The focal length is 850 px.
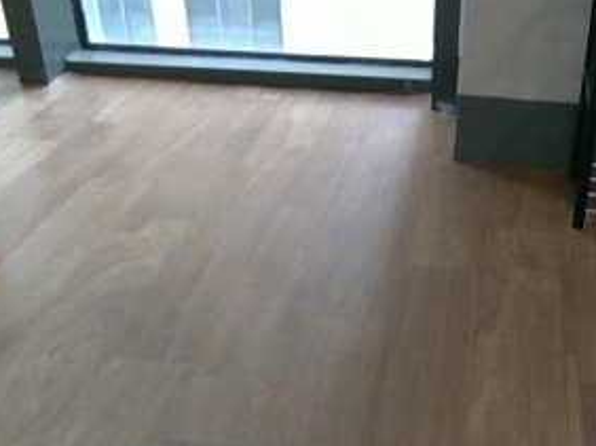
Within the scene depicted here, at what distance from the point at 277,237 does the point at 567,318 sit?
441 mm

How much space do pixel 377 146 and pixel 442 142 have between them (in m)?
0.120

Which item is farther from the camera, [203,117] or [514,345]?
[203,117]

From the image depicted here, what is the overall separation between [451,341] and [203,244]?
1.389 ft

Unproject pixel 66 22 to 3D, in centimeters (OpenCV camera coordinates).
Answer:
(-47.8, -41.8, 191.8)

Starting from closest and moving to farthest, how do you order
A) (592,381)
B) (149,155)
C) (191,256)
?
(592,381) → (191,256) → (149,155)

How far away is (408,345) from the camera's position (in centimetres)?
97.0

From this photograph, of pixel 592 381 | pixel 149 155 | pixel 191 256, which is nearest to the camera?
pixel 592 381

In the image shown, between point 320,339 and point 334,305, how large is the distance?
77mm

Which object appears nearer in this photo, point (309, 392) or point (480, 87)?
point (309, 392)

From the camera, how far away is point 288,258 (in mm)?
1185

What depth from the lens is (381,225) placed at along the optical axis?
1.252 m

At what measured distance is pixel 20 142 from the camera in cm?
163.9

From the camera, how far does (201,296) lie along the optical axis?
1.106 meters

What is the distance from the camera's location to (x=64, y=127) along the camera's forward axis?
170.1 cm

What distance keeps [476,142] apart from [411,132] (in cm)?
17.4

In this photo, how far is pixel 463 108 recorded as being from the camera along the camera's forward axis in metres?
1.421

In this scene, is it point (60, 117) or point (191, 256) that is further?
point (60, 117)

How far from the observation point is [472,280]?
1.093m

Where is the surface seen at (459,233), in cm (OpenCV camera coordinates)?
(23.5, 1.5, 121.3)

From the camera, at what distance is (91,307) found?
1.104 m

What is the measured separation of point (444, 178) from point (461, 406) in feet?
1.939

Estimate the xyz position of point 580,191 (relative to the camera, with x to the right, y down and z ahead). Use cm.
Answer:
(42.2, -4.9, 122.9)
